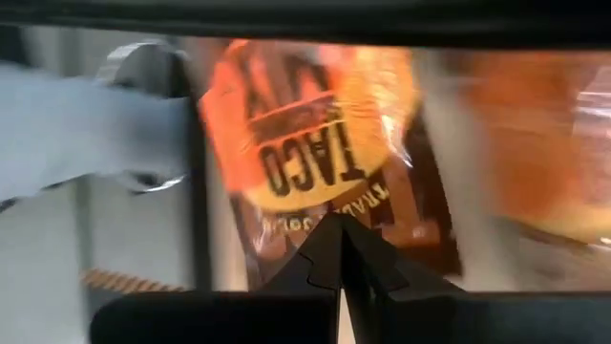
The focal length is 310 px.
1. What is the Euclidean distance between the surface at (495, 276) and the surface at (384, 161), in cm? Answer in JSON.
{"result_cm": 4.6}
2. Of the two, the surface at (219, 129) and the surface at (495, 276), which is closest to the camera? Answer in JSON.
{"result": "surface at (495, 276)"}
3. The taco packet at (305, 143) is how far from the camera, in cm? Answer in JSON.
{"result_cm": 10.9}
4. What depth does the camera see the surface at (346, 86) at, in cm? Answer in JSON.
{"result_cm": 10.2}
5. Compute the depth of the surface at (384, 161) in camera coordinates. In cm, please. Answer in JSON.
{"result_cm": 9.9}
